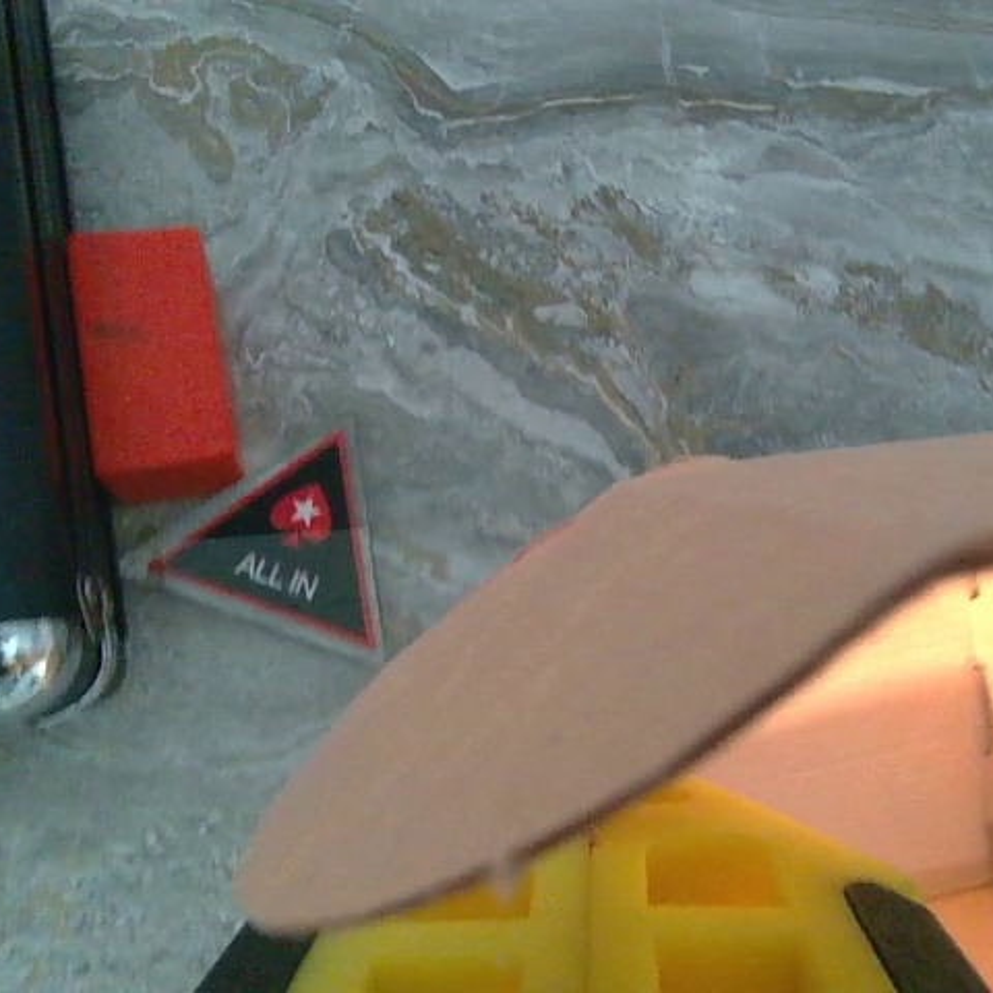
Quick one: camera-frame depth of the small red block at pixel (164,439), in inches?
7.2 in
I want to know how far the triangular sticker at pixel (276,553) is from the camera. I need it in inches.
8.0 in
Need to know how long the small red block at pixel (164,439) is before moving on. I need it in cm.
6.4 cm
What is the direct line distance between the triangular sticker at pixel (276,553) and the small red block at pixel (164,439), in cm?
3.9 cm
